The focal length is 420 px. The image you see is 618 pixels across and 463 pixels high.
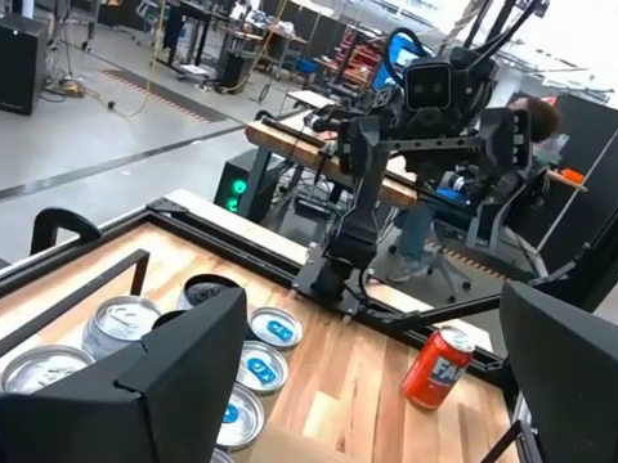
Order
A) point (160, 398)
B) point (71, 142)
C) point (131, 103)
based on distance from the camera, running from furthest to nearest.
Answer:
point (131, 103) → point (71, 142) → point (160, 398)

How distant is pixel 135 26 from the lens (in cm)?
615.4

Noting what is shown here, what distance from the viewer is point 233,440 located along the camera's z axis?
27.0 cm

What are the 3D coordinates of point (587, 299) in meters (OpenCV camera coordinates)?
(0.447, 0.109, 0.643)

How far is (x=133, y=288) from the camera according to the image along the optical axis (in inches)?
17.21

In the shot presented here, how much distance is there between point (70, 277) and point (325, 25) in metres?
5.222

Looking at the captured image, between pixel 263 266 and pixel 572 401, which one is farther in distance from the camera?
pixel 263 266

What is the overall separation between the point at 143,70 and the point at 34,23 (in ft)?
7.637

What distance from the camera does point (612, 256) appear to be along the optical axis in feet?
2.015

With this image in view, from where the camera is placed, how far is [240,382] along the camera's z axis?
1.028 ft

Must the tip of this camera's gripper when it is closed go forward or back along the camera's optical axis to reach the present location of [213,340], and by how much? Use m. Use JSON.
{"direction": "back", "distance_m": 0.025}

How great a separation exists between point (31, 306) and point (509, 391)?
29.83 inches

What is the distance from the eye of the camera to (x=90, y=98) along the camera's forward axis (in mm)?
4198

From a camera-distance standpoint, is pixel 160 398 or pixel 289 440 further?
pixel 289 440

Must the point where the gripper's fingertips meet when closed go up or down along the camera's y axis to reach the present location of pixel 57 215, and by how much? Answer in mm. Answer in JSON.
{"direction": "up", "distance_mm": 45}

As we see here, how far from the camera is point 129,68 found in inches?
215.64

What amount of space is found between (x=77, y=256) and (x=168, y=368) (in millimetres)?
670

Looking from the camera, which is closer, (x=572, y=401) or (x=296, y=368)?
(x=572, y=401)

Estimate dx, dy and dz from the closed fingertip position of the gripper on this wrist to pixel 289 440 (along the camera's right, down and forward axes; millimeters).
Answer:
(-36, 204, 335)

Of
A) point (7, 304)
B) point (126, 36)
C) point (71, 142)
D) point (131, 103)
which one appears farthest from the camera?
point (126, 36)

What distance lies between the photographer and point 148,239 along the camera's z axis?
0.764 m

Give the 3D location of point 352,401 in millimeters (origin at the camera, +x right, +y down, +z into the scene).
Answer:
(62, 243, 588)

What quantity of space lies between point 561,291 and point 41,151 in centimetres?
324.5

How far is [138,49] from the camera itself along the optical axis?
629.1cm

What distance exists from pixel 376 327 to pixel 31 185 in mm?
2513

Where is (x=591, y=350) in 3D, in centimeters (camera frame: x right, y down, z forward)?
(4.9, 2.1, 6.9)

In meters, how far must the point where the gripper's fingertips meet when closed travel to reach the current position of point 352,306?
0.677
